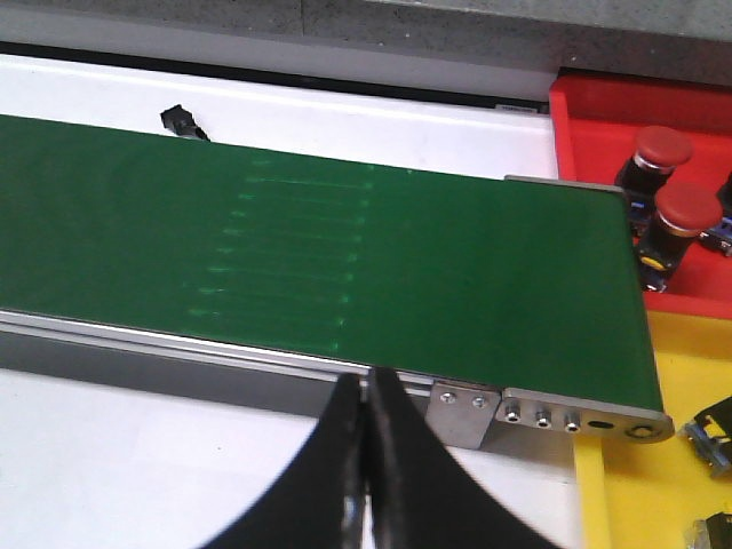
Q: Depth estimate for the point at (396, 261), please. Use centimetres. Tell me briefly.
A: The distance between the lens and the point at (396, 261) is 32.1 cm.
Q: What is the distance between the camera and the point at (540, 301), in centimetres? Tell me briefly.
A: The point at (540, 301) appears at a camera distance of 30.6 cm.
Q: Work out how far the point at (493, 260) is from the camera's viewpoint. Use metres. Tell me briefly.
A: The estimated depth of the point at (493, 260) from the camera is 0.323 m.
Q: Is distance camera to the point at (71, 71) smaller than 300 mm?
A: no
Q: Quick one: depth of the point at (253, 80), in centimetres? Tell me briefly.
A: In this image, the depth of the point at (253, 80) is roughly 54.8 cm.
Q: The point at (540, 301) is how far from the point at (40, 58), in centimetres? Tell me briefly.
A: The real-world distance between the point at (40, 58) and the point at (540, 301) is approximately 53.8 cm.
